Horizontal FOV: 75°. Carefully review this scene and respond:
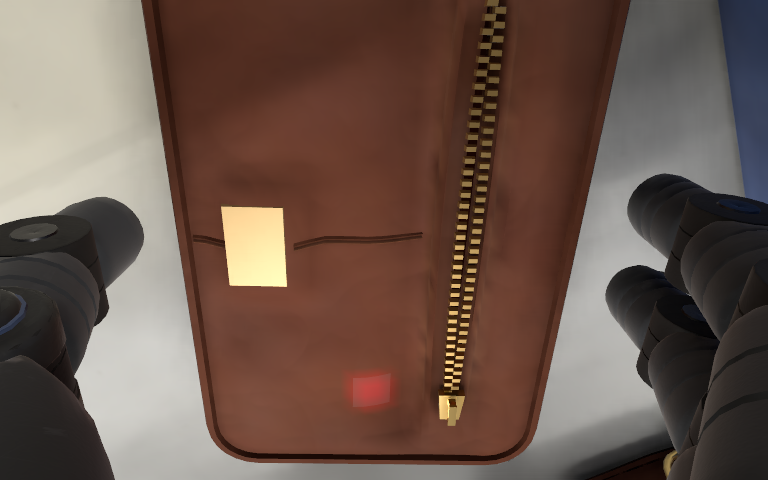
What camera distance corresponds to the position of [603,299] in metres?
0.228

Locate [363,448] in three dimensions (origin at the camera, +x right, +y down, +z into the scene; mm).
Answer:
(-8, 78, 188)

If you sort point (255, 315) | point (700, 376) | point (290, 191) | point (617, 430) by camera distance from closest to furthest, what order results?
point (700, 376) → point (290, 191) → point (255, 315) → point (617, 430)

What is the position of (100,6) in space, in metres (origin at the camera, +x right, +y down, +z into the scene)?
(-0.100, -0.082, 0.176)

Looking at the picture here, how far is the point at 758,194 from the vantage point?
0.636ft

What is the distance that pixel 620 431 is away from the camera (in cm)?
26.3

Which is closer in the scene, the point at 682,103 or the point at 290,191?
the point at 290,191

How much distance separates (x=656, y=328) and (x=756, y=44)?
0.103 m

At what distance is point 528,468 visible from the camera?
0.898ft

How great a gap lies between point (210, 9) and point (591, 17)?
3.71 inches

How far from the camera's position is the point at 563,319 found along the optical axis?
233 millimetres

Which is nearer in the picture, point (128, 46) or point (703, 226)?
point (703, 226)

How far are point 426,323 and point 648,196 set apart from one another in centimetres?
7.8

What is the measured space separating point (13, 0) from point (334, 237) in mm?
143

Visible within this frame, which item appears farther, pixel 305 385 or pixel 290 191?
pixel 305 385

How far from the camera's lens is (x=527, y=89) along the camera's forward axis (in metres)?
0.135

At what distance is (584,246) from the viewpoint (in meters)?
0.217

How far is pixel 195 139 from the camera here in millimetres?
139

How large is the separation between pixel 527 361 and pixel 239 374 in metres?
0.098

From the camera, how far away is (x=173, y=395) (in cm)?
25.1

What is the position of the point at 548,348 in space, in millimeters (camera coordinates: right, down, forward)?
(56, 37, 169)

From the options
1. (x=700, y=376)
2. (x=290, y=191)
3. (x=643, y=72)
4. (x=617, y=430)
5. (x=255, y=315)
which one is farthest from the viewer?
(x=617, y=430)

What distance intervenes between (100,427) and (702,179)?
0.307 meters
